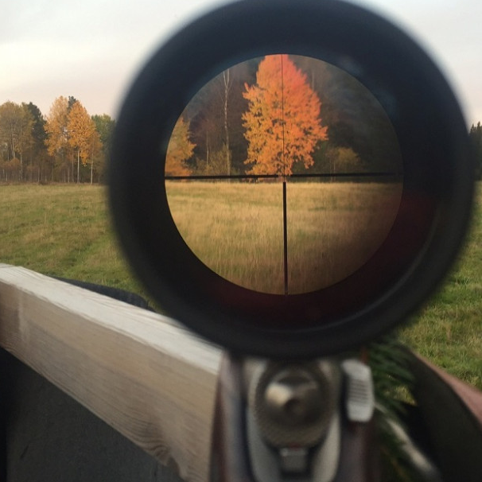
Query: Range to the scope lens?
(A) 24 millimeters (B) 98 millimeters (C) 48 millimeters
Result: B
